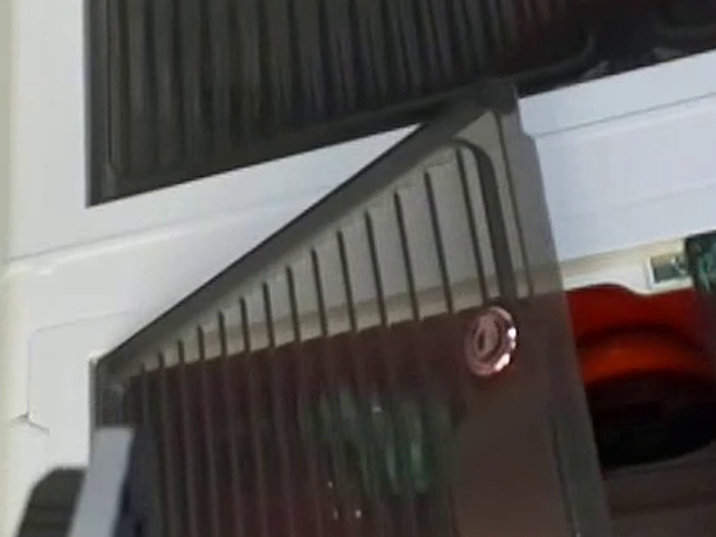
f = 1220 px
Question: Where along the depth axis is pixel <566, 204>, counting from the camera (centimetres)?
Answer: Pixel <566, 204> sits about 39.0 centimetres away.

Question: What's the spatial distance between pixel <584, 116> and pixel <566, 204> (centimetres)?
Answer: Somewhere around 3.1 centimetres.

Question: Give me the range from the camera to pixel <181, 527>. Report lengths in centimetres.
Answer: I'd estimate 39.3 centimetres.

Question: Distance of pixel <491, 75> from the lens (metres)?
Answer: Somewhere near 0.428 metres.

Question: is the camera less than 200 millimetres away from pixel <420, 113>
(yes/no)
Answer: No.

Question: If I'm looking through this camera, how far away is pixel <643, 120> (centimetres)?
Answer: Looks like 39.3 centimetres.

